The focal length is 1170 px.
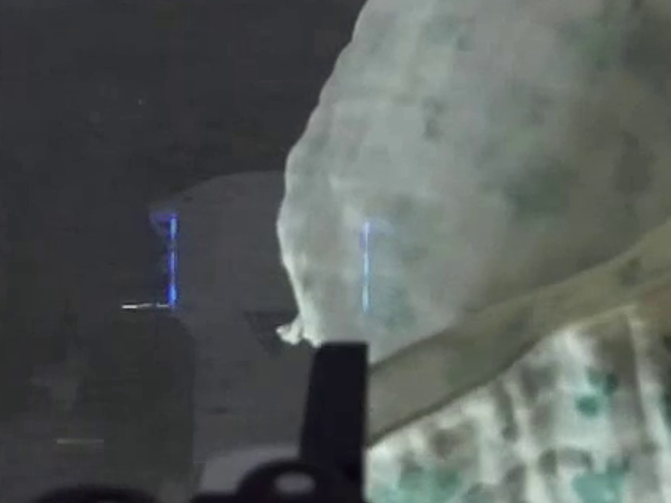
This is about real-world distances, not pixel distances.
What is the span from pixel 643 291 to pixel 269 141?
1.461 feet

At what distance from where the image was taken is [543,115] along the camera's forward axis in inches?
8.94

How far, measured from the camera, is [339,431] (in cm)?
13.5

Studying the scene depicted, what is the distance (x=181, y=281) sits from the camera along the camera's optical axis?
0.597 meters

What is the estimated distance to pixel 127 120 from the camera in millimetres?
617

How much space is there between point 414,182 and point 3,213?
0.418 metres

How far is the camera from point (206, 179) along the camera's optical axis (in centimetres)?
61.1

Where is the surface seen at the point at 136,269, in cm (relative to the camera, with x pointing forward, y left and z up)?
(59.8, 10.0, -0.9)

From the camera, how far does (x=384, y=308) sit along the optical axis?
0.711 feet

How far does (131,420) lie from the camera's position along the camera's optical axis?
1.902ft

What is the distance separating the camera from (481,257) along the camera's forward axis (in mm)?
214

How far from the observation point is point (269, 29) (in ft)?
2.075

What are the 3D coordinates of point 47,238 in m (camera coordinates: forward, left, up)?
(0.599, 0.145, 0.006)

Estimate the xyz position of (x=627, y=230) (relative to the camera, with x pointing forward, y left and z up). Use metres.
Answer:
(0.218, -0.055, 0.004)

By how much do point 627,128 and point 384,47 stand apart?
5.7 cm

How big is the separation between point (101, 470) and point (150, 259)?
107 millimetres

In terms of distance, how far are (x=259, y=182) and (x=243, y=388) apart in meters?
0.107

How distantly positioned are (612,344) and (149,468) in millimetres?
427
